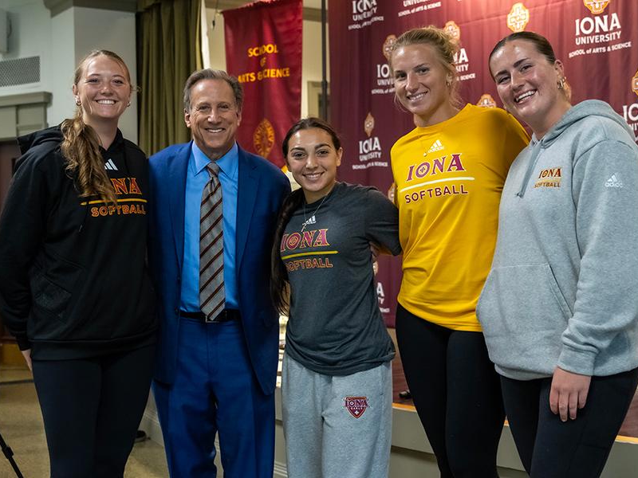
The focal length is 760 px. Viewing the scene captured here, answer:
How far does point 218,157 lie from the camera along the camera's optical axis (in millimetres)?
2268

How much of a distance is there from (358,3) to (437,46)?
3.20 meters

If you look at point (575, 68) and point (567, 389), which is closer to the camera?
point (567, 389)

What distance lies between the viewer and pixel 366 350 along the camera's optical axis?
199 cm

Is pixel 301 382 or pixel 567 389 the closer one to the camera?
pixel 567 389

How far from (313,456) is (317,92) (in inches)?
204

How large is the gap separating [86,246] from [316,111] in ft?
16.8

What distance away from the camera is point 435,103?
2.02 m

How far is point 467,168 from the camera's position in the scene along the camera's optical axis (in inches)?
74.0

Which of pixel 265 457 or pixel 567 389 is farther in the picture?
pixel 265 457

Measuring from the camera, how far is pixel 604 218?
142cm

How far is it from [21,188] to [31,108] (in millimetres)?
5241

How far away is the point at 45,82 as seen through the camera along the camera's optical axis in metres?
6.71

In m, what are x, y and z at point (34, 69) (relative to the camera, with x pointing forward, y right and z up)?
(6.78, -2.53, 1.51)

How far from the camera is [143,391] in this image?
2.10 meters

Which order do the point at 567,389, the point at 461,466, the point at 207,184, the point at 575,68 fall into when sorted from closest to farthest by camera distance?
the point at 567,389 → the point at 461,466 → the point at 207,184 → the point at 575,68

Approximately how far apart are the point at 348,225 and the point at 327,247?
8cm

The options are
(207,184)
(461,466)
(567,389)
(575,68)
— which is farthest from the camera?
(575,68)

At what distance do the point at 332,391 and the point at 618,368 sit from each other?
0.79m

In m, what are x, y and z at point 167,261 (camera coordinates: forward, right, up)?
(2.18, -0.43, -0.07)

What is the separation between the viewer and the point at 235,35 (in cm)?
552

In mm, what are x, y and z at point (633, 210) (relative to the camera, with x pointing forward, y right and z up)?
(1412, 590, 53)

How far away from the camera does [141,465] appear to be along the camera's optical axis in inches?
150
